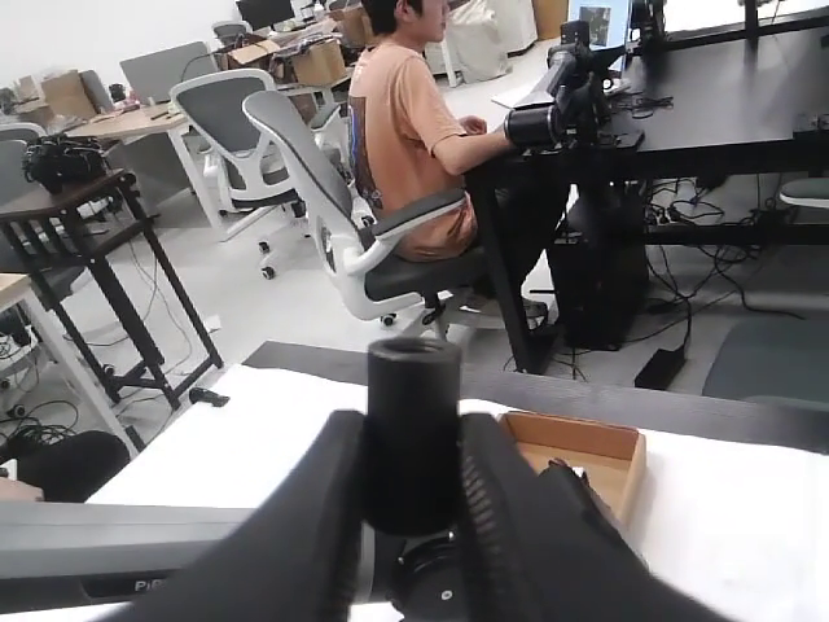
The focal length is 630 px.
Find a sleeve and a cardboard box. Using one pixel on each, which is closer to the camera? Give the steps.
Sleeve: pixel (428, 119), depth ≈ 159.7 cm
Cardboard box: pixel (612, 452), depth ≈ 65.6 cm
Depths: 65.6 < 159.7
Closer: cardboard box
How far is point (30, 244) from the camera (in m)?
2.398
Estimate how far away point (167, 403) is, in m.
2.414
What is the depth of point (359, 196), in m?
1.897
